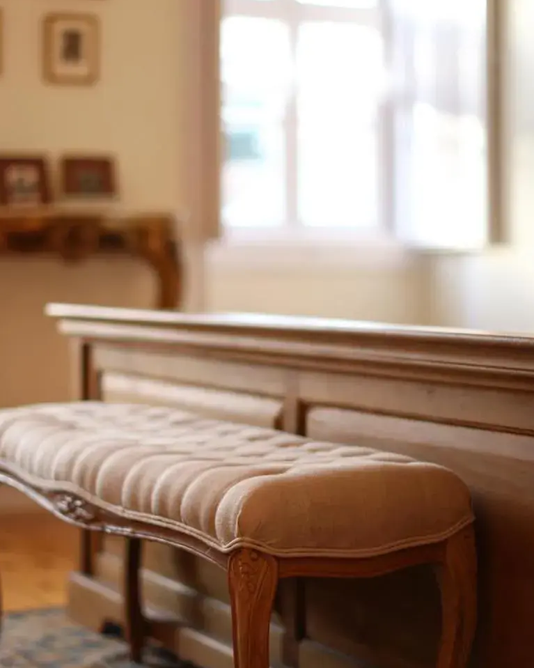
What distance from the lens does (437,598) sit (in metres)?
2.18

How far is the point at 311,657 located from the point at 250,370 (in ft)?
1.95

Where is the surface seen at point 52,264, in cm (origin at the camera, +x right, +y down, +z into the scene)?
(-87, -28, 548)

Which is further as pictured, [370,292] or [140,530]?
[370,292]

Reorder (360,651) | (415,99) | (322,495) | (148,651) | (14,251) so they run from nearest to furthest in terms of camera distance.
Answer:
1. (322,495)
2. (360,651)
3. (148,651)
4. (14,251)
5. (415,99)

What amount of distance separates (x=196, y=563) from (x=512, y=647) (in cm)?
108

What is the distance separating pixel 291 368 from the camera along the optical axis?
260 cm

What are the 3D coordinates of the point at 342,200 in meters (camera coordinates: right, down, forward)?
(0.35, -0.62, 6.36)

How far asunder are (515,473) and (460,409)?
0.15m

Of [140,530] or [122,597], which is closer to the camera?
[140,530]

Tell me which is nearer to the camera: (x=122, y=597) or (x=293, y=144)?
(x=122, y=597)

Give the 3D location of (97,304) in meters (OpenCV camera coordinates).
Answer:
(-0.69, -0.12, 5.55)

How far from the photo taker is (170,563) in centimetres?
311

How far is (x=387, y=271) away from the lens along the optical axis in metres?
6.35

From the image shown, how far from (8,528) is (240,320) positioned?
2509 mm

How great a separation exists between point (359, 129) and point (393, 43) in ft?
1.40

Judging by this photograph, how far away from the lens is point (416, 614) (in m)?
2.22

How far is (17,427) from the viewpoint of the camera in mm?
2803

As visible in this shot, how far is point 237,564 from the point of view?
73.1 inches

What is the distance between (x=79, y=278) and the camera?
5535mm

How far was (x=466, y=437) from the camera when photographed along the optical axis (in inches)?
83.6

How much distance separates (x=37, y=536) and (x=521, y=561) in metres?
3.01

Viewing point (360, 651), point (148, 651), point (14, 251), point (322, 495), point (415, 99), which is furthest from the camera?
point (415, 99)
